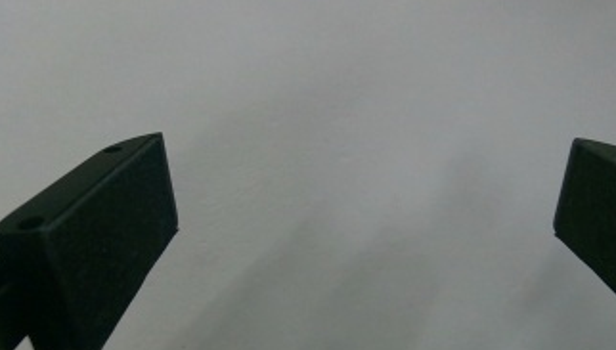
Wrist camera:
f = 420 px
Does the spot at pixel column 462, row 163 or the spot at pixel column 81, row 121 sit farther from the camera?
spot at pixel column 81, row 121
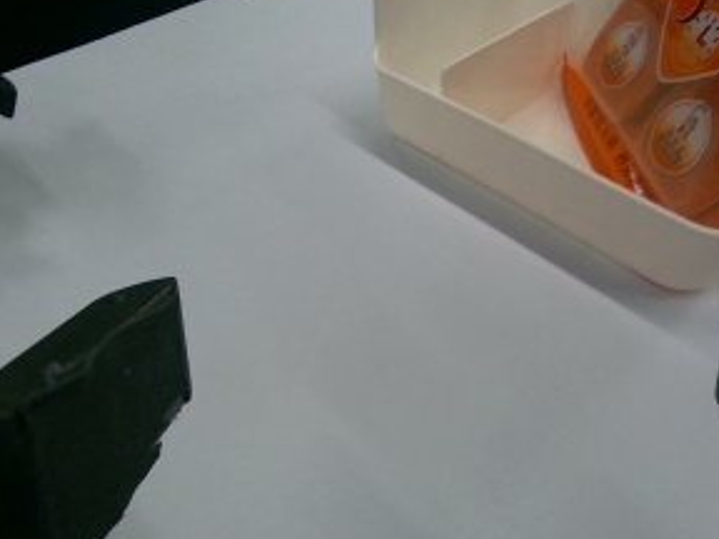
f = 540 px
Does the spot at pixel column 205, row 422 or the spot at pixel column 413, row 200 sit farther from the camera?
spot at pixel column 413, row 200
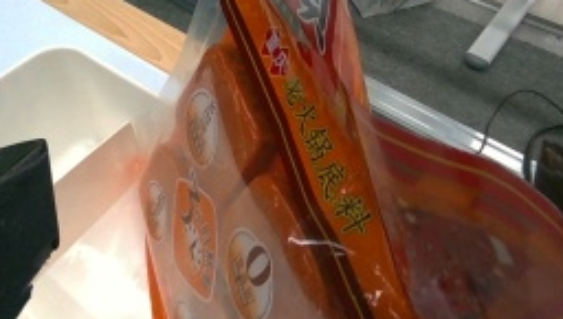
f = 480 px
Does the spot at pixel column 291, row 190 or the spot at pixel column 517, row 155 sit farther from the camera?
spot at pixel column 517, row 155
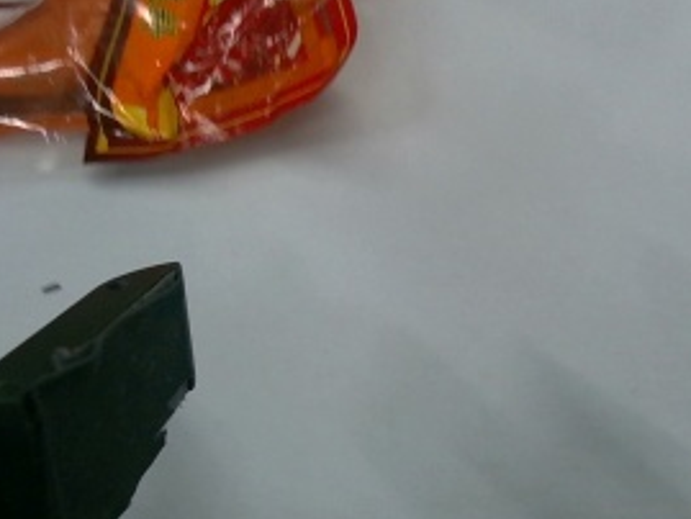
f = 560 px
Does the spot at pixel column 530, row 78 or the spot at pixel column 484, row 432 sit farther from the camera?
spot at pixel column 530, row 78
